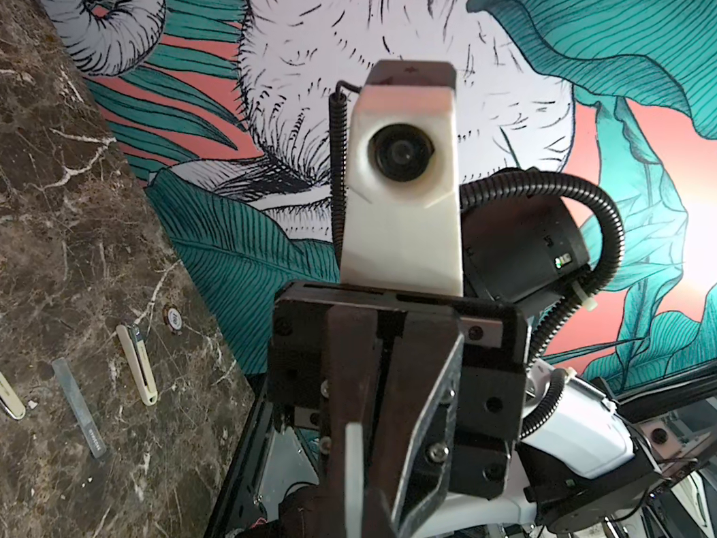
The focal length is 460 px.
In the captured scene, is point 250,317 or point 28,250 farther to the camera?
point 250,317

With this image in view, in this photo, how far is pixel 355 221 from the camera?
0.549ft

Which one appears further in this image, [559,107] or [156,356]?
[559,107]

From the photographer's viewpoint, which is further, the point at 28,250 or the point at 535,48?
the point at 535,48

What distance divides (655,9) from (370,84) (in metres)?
0.65

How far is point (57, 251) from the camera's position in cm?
45.0

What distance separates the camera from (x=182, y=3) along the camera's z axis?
0.62 metres

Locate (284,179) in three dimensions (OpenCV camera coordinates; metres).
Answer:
(-0.113, -0.128, 0.692)

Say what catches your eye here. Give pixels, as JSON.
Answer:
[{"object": "clear file", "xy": [80, 409]}]

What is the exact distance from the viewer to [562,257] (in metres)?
0.23

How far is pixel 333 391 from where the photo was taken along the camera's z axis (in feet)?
0.45

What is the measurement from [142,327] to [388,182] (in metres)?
0.47

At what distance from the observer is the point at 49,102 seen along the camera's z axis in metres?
0.51

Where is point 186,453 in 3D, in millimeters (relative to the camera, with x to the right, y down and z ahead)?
(-198, 197, 527)

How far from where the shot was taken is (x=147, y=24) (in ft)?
2.06

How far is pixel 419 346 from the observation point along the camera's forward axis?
0.496 ft

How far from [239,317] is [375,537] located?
28.38 inches

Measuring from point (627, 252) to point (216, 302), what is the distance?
0.66 m
